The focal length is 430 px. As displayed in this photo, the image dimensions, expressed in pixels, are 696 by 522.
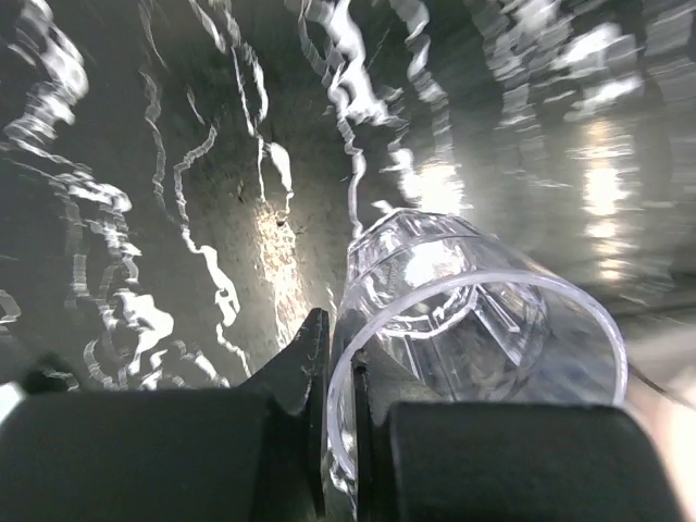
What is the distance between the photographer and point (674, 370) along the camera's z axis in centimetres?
28.6

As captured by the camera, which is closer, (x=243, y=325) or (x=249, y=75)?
(x=249, y=75)

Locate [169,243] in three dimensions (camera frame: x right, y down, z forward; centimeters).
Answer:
(-10.9, -1.3, 25.6)

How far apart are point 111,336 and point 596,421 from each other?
29.8cm

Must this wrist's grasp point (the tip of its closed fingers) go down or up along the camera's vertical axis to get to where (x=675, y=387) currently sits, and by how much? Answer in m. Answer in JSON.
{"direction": "down", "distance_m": 0.066}

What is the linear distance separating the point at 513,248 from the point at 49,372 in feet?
1.023

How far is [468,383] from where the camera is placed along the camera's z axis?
0.151m

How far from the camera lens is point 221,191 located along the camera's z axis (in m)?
0.248

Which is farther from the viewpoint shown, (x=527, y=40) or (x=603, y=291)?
(x=603, y=291)

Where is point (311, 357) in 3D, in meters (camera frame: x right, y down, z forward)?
(-0.009, 0.022, 0.101)

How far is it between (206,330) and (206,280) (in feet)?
0.112

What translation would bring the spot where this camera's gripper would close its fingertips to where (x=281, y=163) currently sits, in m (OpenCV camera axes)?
(-0.038, -0.078, 0.095)

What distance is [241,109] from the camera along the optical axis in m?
0.236

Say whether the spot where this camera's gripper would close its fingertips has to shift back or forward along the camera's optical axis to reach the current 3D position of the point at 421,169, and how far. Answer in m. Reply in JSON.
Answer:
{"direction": "forward", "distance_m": 0.097}

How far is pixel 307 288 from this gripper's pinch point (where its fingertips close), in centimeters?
11.9

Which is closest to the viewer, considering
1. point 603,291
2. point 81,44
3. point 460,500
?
point 460,500

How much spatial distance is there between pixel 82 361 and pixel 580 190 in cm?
33.3

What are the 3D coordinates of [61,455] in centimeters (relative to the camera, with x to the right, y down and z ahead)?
(-2.1, 1.4, 3.1)

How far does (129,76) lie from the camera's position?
0.755 feet

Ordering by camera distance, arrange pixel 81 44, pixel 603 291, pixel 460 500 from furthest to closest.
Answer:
pixel 603 291 → pixel 81 44 → pixel 460 500

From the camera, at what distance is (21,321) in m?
0.269

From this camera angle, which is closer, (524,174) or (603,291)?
(524,174)

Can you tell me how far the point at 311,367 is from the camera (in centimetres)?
9.5

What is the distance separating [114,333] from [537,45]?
0.306 meters

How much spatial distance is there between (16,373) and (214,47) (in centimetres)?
24.7

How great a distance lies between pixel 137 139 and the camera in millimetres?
239

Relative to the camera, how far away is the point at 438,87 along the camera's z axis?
23.4 centimetres
